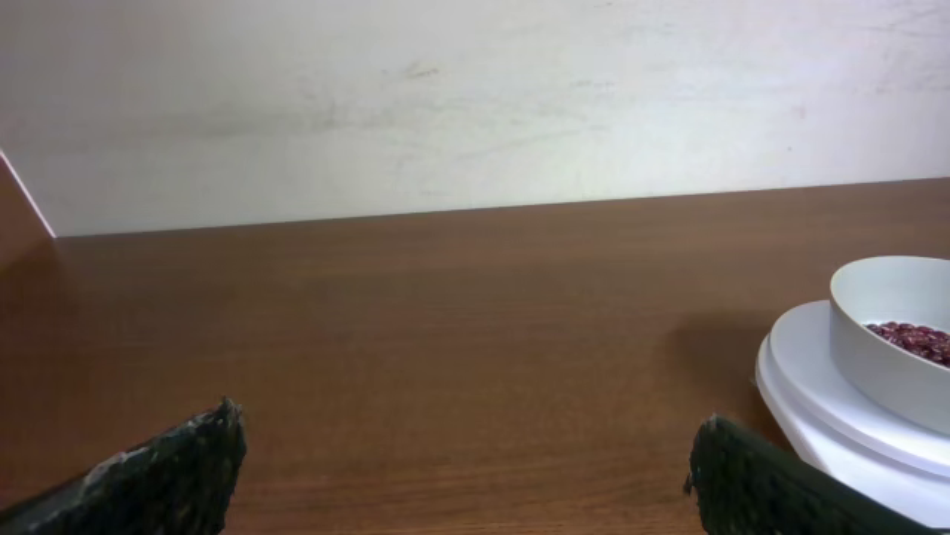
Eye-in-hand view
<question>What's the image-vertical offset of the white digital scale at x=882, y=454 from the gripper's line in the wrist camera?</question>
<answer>The TCP, moving up or down in the tool frame to center on the white digital scale, needs to go 12.0 cm down.</answer>
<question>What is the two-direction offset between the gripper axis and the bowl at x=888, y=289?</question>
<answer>In the gripper's own frame, pointing the fingers straight at the bowl at x=888, y=289 calls for a shift of 26.3 cm right and 7.3 cm down.</answer>
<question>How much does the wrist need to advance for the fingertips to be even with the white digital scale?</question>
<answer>Counting only the direction the gripper points, the white digital scale is ahead of the jaw tips by 10.8 cm.</answer>
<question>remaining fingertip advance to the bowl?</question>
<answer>Depth-wise, along the approach, the bowl lies in front of the fingers by 19.8 cm.</answer>
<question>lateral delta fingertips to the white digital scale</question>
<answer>The arm's lateral step to align the jaws with the white digital scale is 20.9 cm right.</answer>
